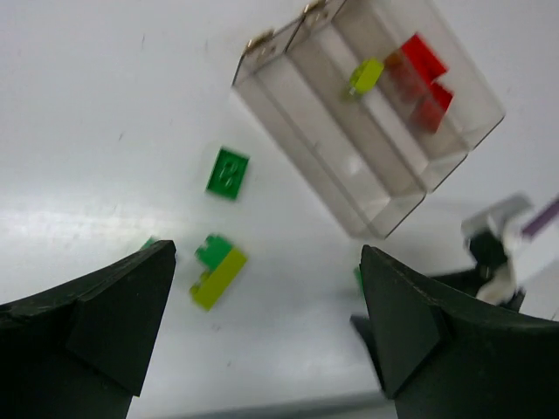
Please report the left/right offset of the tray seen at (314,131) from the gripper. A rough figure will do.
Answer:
right 4 centimetres
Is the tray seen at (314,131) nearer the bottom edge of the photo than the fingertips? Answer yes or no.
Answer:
no
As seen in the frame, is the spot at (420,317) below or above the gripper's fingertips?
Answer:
below
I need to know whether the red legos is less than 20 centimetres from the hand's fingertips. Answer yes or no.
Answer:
no
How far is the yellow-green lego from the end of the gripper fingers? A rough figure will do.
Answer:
31 centimetres
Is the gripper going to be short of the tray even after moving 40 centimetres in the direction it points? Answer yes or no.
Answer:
no
